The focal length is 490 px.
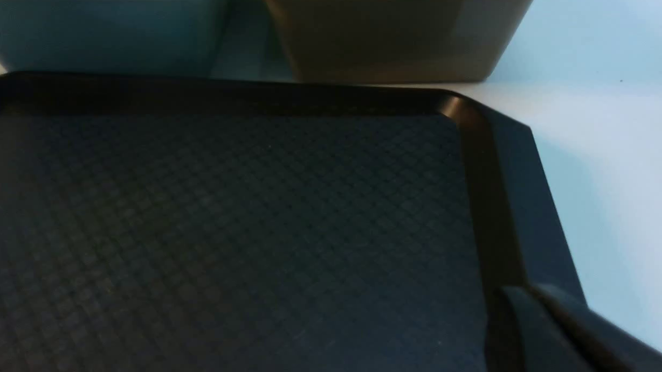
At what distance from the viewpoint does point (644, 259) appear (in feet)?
0.965

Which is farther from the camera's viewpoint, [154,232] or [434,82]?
[434,82]

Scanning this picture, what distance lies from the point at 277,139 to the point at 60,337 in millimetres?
188

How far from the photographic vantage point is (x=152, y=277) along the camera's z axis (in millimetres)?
275

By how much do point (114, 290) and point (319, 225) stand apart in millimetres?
120

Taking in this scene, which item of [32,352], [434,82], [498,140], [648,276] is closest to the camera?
[32,352]

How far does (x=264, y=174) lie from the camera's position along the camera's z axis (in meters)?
0.338

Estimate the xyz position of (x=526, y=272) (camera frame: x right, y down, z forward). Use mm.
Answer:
(108, 48, 266)

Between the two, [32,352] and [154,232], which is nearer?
[32,352]

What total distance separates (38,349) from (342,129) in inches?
9.33

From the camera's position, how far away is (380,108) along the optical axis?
39.6 centimetres

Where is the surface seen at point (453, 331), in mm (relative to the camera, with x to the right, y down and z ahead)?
(64, 76, 253)

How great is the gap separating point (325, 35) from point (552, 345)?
322mm

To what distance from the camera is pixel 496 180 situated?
32.0cm

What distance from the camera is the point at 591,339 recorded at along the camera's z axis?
0.084 m

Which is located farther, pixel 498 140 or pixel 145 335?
pixel 498 140

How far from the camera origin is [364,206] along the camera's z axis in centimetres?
31.7

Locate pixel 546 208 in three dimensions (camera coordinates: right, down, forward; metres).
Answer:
(0.135, 0.014, 0.303)

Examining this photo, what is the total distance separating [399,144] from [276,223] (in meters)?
0.117

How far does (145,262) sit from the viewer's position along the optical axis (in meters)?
0.283

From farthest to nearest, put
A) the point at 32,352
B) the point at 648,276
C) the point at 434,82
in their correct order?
1. the point at 434,82
2. the point at 648,276
3. the point at 32,352

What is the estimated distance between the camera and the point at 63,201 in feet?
1.041

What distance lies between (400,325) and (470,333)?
0.037 m
